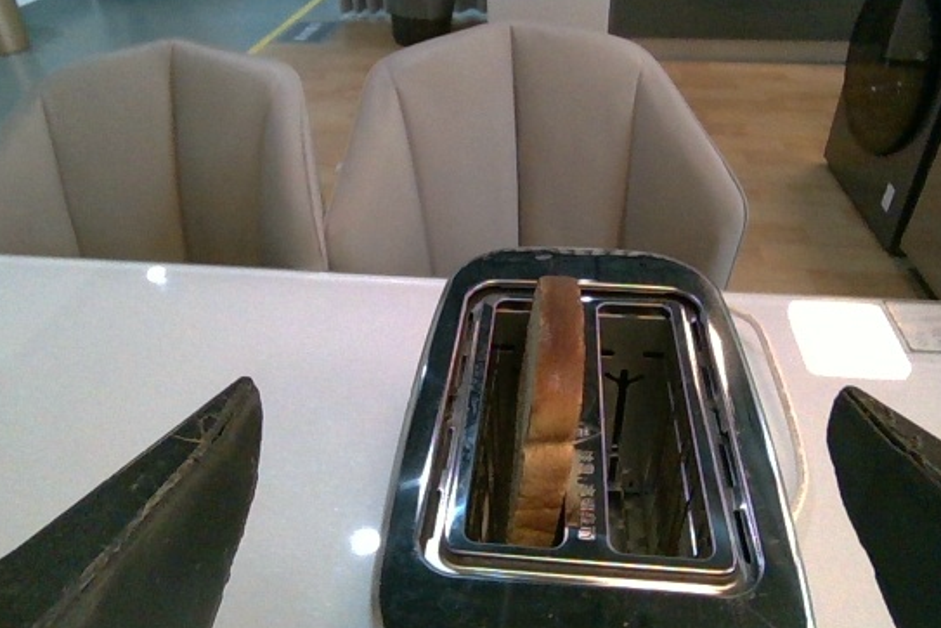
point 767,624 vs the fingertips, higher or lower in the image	lower
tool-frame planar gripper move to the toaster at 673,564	right: 5.7 centimetres, then down: 14.5 centimetres
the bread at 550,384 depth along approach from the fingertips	13.0 centimetres
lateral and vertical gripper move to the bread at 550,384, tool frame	right: 1.6 centimetres, then down: 10.8 centimetres
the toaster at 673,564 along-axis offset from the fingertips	7.7 centimetres
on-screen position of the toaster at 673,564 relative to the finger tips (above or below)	below
